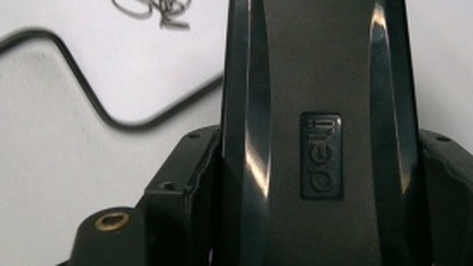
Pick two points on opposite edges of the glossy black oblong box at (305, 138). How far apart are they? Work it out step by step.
Real size ≈ 4.1 cm
Endpoints: (223, 138), (417, 138)
Apparent size = 417 − 223 = 194 px
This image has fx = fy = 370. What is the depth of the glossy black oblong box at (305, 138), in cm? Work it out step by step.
Depth = focal length × real size / apparent size = 370 × 4.1 / 194 = 7.8 cm
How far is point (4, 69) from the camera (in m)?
0.186
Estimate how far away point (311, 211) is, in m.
0.075
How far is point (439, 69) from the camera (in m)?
0.179
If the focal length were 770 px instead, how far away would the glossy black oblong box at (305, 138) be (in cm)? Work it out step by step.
Depth = focal length × real size / apparent size = 770 × 4.1 / 194 = 16.3 cm
